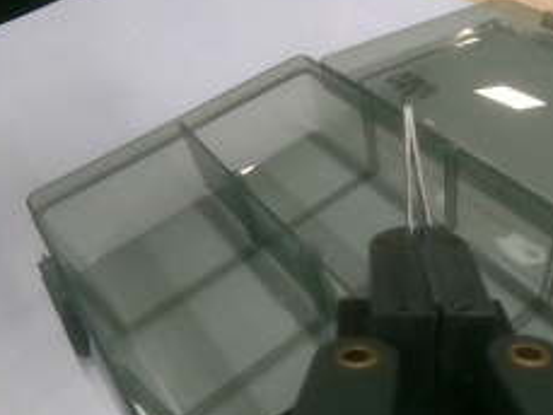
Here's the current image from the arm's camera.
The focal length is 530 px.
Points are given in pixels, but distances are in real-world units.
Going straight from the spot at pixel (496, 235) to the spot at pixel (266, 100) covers twelve centimetres.
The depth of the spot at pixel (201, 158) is twenty-three centimetres.
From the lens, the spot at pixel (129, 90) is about thirty-four centimetres away.
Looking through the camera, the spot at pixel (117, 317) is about twenty-two centimetres away.
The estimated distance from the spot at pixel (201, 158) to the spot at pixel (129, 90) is fourteen centimetres.
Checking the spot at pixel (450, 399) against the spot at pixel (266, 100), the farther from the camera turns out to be the spot at pixel (266, 100).
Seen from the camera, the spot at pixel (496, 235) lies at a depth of eighteen centimetres.
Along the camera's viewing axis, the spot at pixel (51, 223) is twenty-two centimetres out.
